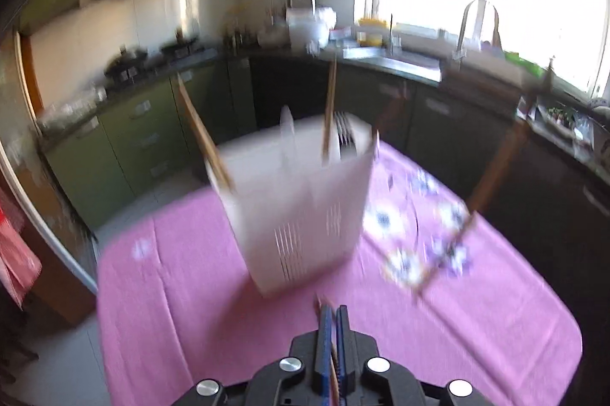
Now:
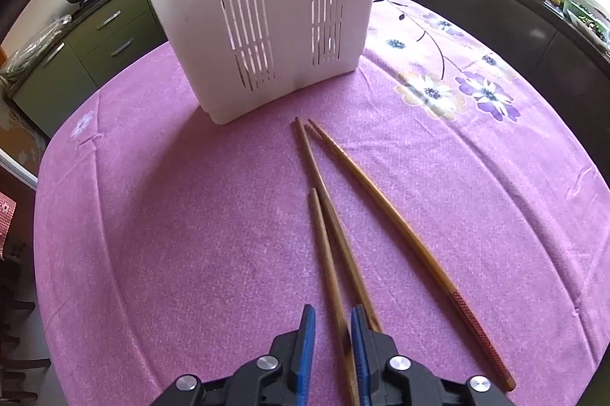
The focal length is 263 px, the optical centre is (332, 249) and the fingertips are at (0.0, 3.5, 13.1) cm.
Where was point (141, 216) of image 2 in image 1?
[216, 351]
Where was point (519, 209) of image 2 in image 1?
[460, 344]
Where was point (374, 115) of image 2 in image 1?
[364, 291]
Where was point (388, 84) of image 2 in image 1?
[375, 265]
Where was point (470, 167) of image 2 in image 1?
[424, 322]
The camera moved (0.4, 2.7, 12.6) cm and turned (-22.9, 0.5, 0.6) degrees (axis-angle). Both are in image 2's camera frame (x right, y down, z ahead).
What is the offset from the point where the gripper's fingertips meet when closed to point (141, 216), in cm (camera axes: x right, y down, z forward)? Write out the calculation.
Same point in image 1: (216, 351)
Lens distortion: too large to triangulate
Depth by eye: about 14.7 cm
Right of the camera: about -13.3 cm
Down from the camera: about -2.3 cm
Offset = (right, down, depth) - fingertips = (-13.3, -2.3, 14.7) - (0.0, 3.5, 13.1) = (-13.3, -5.8, 1.6) cm
If I closed now, would that point be between the fingertips? no
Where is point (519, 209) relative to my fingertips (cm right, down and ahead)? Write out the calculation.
Same point in image 1: (460, 344)
Lens distortion: too large to triangulate
Depth by eye: about 15.8 cm
Right of the camera: about 14.0 cm
Down from the camera: about -3.0 cm
Offset = (right, down, depth) - fingertips = (14.0, -3.0, 15.8) - (0.0, 3.5, 13.1) = (14.0, -6.5, 2.7) cm
If I closed now, would that point be between the fingertips? no
